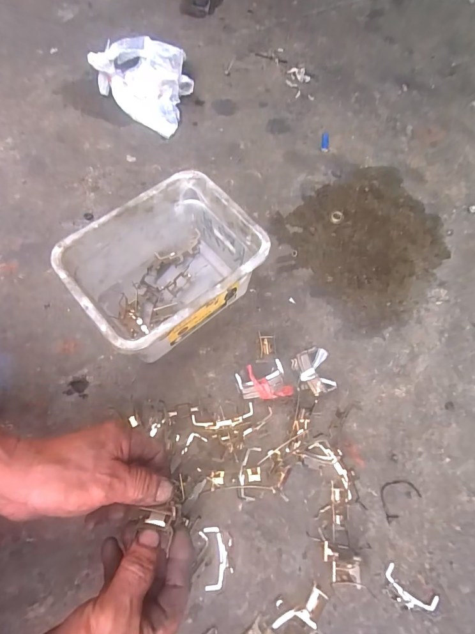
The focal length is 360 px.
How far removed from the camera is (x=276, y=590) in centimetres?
35.1

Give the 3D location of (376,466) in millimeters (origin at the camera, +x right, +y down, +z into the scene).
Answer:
(155, 165, 401)

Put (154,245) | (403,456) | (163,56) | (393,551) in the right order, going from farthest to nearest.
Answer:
(163,56) → (154,245) → (403,456) → (393,551)

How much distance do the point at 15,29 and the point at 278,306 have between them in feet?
2.550

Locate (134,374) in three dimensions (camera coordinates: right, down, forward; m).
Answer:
(-0.120, 0.067, 0.420)

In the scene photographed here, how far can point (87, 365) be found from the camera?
421 mm

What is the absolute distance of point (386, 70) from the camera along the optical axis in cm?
65.1

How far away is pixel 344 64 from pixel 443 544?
2.503 ft

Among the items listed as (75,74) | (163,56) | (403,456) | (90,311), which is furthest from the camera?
(75,74)

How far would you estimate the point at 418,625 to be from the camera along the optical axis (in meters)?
0.349

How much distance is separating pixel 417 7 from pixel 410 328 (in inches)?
26.88

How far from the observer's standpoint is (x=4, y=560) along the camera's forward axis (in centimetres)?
34.8

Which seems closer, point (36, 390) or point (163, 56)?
point (36, 390)

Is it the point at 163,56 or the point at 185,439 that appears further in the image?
the point at 163,56

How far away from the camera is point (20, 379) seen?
413mm

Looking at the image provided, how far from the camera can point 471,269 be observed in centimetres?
50.3

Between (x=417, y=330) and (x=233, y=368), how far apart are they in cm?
24.3

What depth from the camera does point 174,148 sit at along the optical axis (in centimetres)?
57.3

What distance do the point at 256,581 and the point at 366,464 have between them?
0.163 metres

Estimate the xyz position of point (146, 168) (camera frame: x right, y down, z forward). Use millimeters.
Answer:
(-138, -225, 548)

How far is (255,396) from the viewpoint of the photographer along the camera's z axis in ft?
1.321

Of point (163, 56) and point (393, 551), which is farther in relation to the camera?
point (163, 56)

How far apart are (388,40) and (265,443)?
76.5 centimetres
